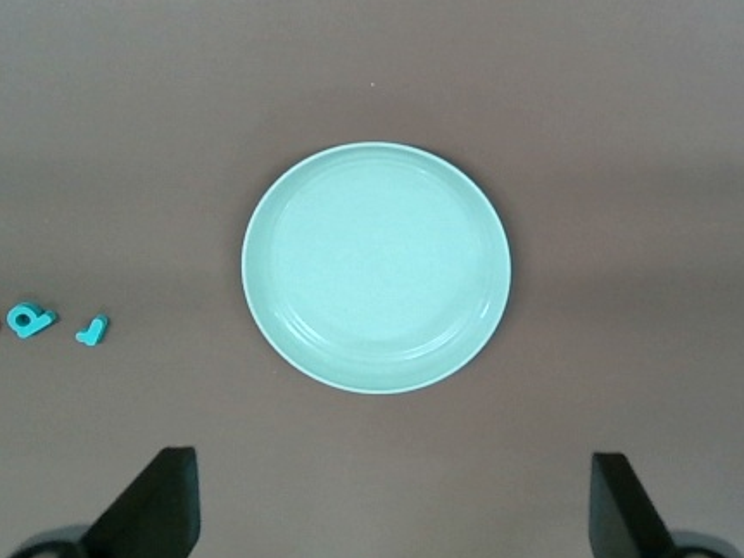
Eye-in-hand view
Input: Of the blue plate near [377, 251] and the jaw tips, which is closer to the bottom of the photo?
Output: the jaw tips
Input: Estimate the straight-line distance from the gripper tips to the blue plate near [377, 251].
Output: 0.351 metres
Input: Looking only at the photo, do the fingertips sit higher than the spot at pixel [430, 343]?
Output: no
